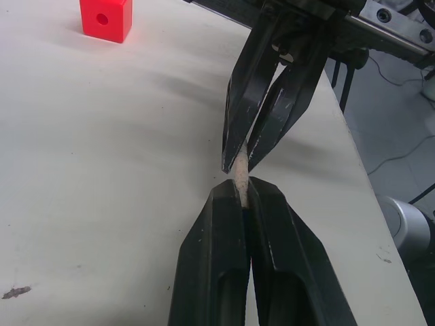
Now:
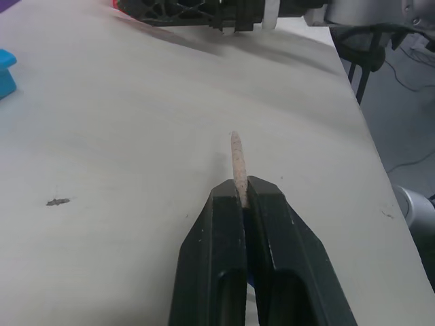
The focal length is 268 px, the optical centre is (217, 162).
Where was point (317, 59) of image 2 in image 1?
hidden
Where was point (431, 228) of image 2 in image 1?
[424, 241]
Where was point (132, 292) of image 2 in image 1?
out of view
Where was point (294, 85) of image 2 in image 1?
hidden
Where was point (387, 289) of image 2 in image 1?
out of view
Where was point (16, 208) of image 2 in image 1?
out of view
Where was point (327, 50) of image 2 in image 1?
hidden
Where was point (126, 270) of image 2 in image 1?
out of view
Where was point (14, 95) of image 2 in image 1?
out of view
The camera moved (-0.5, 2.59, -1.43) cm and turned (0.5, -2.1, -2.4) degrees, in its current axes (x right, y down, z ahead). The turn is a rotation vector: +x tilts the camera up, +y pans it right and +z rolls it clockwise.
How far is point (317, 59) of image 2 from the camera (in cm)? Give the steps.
Match in image 1: hidden, so can't triangulate
Estimated depth ≈ 24.6 cm
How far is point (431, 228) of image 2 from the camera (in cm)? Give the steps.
Match in image 1: (424, 241)
Lens distortion: too large to triangulate
Estimated depth ≈ 29.7 cm
